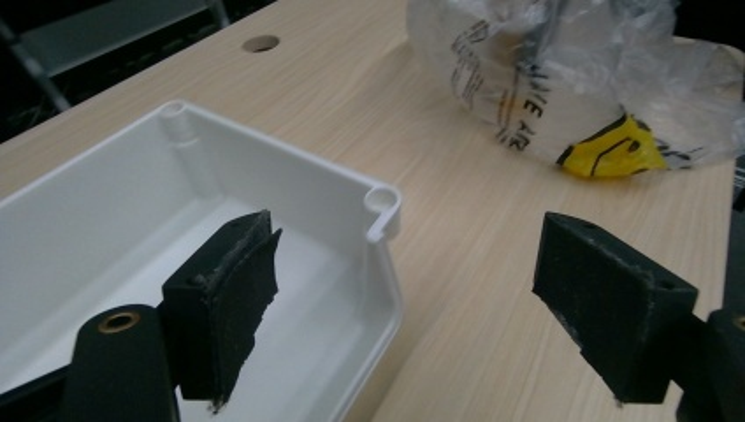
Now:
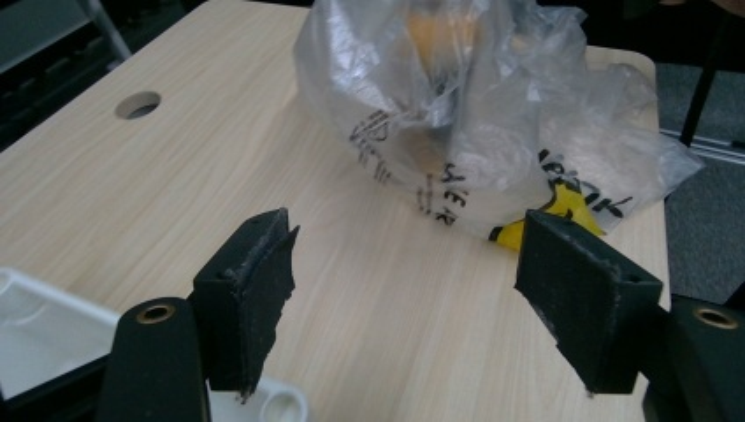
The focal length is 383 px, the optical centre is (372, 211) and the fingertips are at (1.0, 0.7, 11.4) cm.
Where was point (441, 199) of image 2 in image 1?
[521, 110]
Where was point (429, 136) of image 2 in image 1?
[522, 36]
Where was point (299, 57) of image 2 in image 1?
out of view
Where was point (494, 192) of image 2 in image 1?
[572, 95]
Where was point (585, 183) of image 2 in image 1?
[656, 138]
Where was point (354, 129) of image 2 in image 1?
[457, 37]
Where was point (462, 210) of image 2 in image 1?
[538, 122]
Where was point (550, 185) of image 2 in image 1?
[622, 108]
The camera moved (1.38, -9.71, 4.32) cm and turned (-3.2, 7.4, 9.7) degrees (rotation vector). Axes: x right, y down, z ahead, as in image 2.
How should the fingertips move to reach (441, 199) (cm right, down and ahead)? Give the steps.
Same point in image 1: (521, 110)
Lens distortion: small
With the camera's turn undone = (521, 110) rotated by (3.2, -7.4, -9.7) degrees = (449, 72)
Parallax in y = 72 - 199 = -127 px
Pixels from centre = 72 - 211 = -139 px
Depth = (focal length * move down - pixels from centre * move ahead) / parallax = (383 * (-9.71) - (-139) * 4.32) / (-127) = (-3718.93 - (-600.48)) / (-127) = -3118.45 / (-127) = 24.6 cm
Right of the camera = (x - centre x) * depth / focal length = (441 - 372) * 24.6 / 383 = 4.4 cm
Down from the camera = (y - centre y) * depth / focal length = (199 - 211) * 24.6 / 383 = -0.8 cm
From the fingertips = (right, down, depth) - fingertips = (4.4, -0.8, 24.6) - (1.0, 0.7, 11.4) = (3.4, -1.5, 13.2) cm
Is that point where the fingertips would close? no
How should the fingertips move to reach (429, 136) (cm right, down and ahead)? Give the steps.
Same point in image 1: (522, 36)
Lens distortion: small
With the camera's turn undone = (522, 36) rotated by (3.2, -7.4, -9.7) degrees = (438, -2)
Parallax in y = -2 - 136 = -138 px
Pixels from centre = -2 - 211 = -213 px
Depth = (focal length * move down - pixels from centre * move ahead) / parallax = (383 * (-9.71) - (-213) * 4.32) / (-138) = (-3718.93 - (-920.16)) / (-138) = -2798.77 / (-138) = 20.3 cm
Right of the camera = (x - centre x) * depth / focal length = (429 - 372) * 20.3 / 383 = 3.0 cm
Down from the camera = (y - centre y) * depth / focal length = (136 - 211) * 20.3 / 383 = -4.0 cm
From the fingertips = (right, down, depth) - fingertips = (3.0, -4.0, 20.3) - (1.0, 0.7, 11.4) = (2.0, -4.7, 8.9) cm
Is that point where the fingertips would close? no
